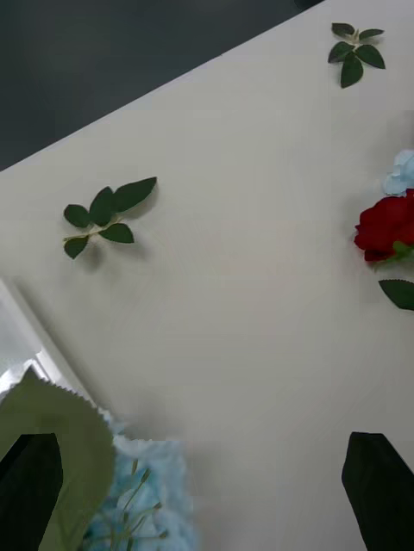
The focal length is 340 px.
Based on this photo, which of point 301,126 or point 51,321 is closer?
point 51,321

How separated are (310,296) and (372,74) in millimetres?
418

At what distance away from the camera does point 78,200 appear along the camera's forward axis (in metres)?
0.430

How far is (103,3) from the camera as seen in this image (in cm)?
168.6

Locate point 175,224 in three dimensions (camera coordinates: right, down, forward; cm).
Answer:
(-3.7, -6.4, 42.2)

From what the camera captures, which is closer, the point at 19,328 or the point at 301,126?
the point at 19,328

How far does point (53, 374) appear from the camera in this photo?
309 millimetres

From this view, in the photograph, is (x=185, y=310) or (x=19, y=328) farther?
(x=185, y=310)

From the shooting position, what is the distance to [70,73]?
1.474 m

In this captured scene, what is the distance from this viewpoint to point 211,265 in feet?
1.319

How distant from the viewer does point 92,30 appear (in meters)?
1.595

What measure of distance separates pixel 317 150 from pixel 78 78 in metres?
1.395

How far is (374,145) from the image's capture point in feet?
1.601

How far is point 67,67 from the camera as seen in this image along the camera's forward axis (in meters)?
1.490

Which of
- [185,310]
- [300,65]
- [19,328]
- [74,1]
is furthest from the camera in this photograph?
[74,1]

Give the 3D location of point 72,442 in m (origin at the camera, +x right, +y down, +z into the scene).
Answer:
(-0.088, 0.111, 0.224)

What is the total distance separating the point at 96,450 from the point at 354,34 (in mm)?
726

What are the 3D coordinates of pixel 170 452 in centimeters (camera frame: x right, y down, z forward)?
(-2.8, 14.4, 27.3)

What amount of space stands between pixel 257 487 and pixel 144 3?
2.135 meters

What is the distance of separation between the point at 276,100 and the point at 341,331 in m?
0.362

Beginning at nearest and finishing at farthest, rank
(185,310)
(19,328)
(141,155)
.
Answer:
(19,328)
(185,310)
(141,155)

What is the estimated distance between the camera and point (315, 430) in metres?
0.337

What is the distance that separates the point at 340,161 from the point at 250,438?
0.381m
